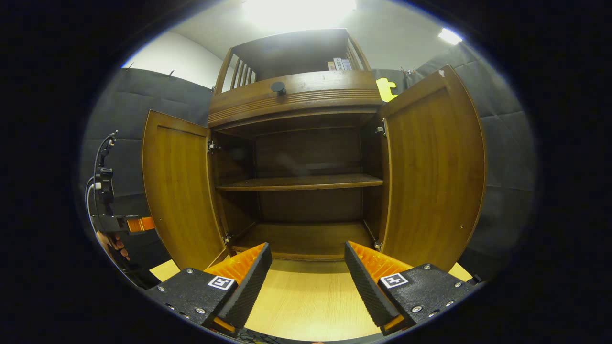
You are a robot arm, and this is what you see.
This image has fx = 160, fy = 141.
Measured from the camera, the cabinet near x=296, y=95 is 39 cm away.
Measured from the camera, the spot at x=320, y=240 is 59 cm away.
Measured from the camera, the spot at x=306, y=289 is 38 cm away.
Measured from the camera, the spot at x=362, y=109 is 38 cm away.
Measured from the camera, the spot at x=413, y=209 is 26 cm away.
